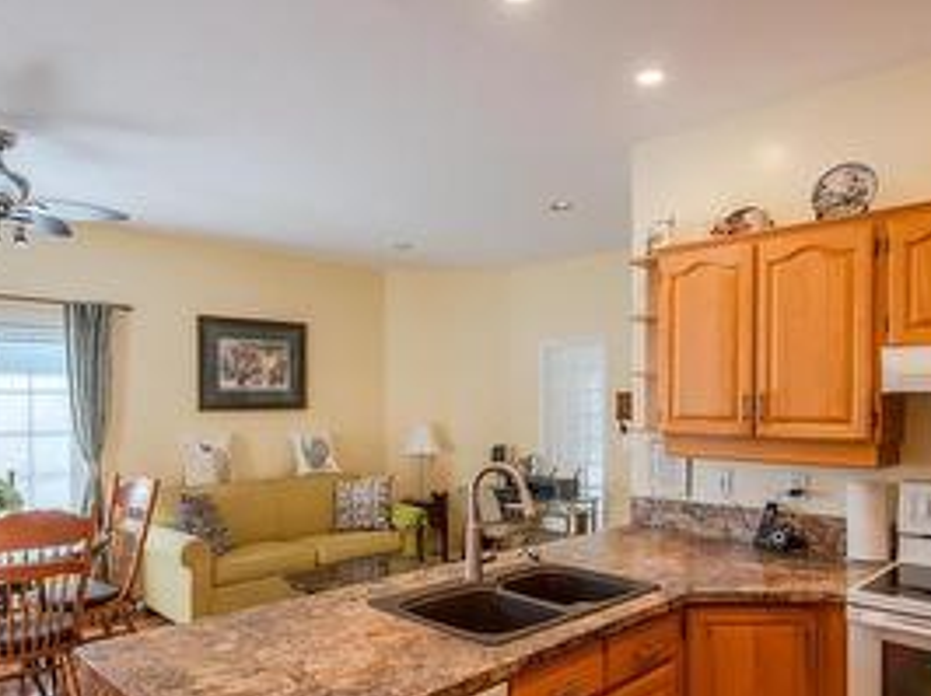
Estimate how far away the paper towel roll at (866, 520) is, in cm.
236.9
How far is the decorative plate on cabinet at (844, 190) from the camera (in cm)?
248.8
